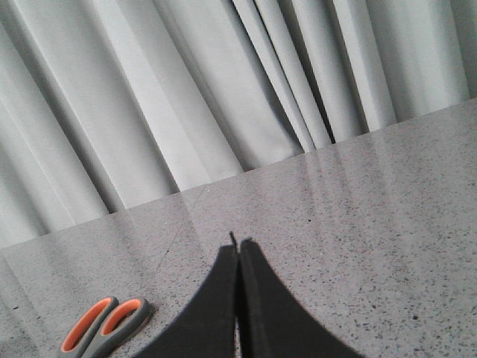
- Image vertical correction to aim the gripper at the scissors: down
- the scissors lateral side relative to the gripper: left
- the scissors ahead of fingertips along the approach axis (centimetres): 16.7
